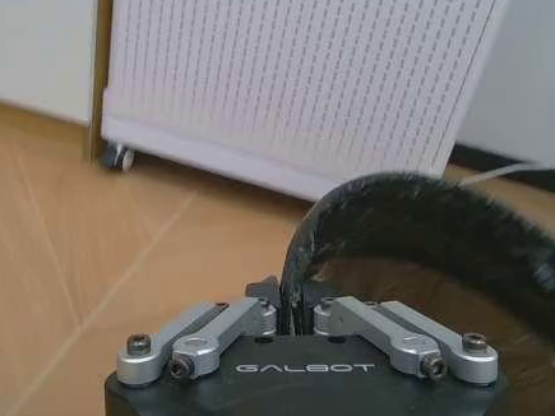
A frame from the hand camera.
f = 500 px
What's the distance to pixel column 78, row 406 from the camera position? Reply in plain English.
Pixel column 78, row 406 sits 46.2cm from the camera.
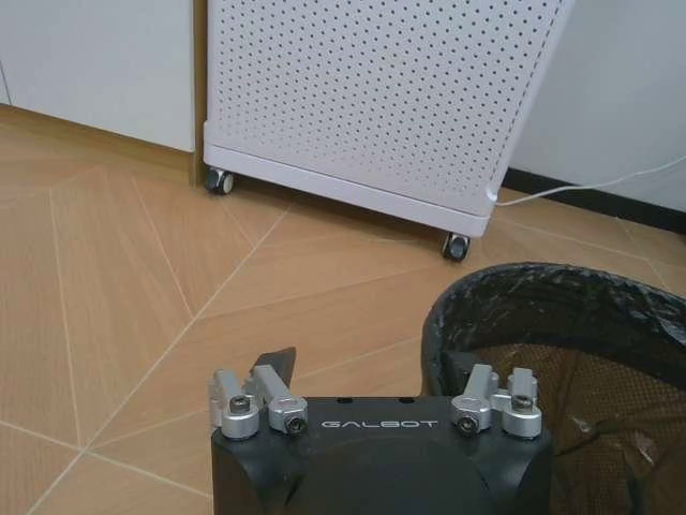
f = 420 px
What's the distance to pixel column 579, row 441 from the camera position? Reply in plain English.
Pixel column 579, row 441 sits 34.0cm from the camera.
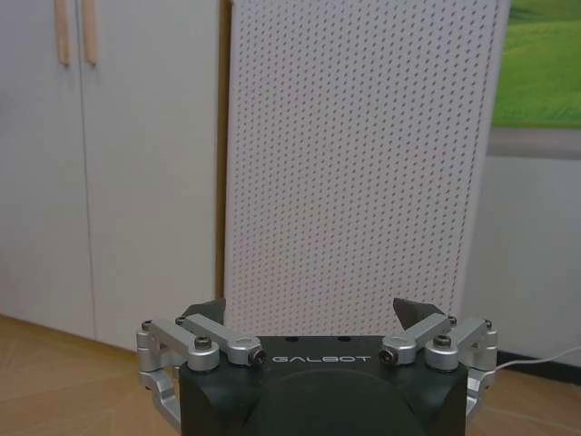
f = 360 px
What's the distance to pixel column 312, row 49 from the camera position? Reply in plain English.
Pixel column 312, row 49 sits 71.0cm from the camera.
